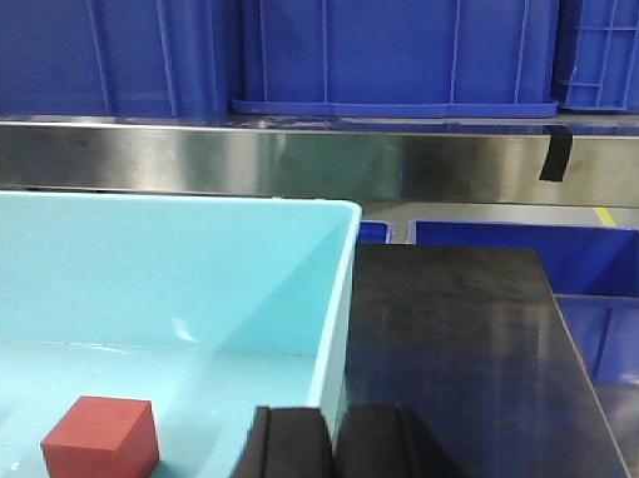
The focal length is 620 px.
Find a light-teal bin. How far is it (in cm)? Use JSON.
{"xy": [332, 339], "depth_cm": 23.3}
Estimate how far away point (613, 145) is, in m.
0.487
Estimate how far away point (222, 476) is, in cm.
28.8
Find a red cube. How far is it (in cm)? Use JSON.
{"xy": [100, 452], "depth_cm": 25.1}
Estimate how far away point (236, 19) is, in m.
0.660
